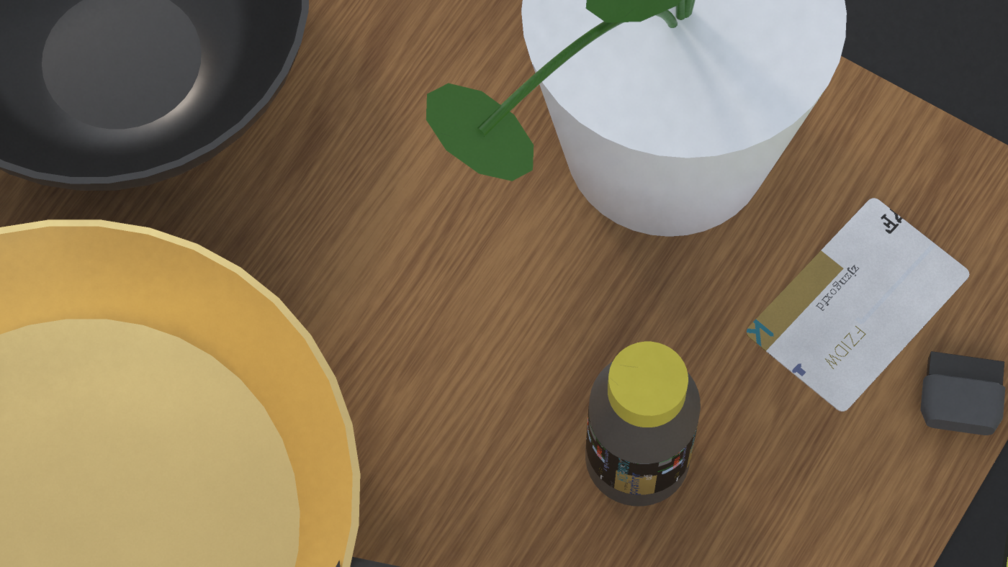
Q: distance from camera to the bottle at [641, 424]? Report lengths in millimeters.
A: Roughly 906 mm
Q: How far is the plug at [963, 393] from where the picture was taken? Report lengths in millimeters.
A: Roughly 981 mm
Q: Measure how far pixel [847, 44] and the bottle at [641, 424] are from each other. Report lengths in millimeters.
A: Roughly 245 mm
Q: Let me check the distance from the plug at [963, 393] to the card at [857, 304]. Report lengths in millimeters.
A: Roughly 61 mm
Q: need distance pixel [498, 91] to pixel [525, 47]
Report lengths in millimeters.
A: Roughly 25 mm
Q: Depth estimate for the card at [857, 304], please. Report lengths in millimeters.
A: Roughly 1009 mm
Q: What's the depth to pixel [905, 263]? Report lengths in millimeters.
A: Roughly 1017 mm
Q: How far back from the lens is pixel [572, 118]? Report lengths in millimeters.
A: Roughly 921 mm
